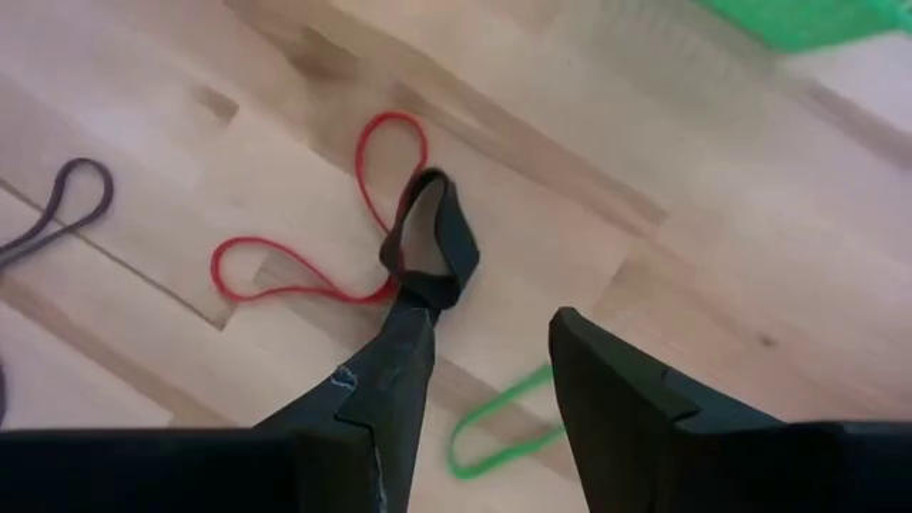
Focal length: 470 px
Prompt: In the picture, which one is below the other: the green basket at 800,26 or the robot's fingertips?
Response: the robot's fingertips

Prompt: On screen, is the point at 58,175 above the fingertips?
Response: yes

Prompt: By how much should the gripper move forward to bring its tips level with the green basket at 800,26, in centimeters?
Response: 9.4 centimeters

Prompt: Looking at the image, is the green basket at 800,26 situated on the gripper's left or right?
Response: right

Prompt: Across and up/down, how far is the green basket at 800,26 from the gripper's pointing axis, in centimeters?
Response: right 11.8 centimeters, up 7.4 centimeters

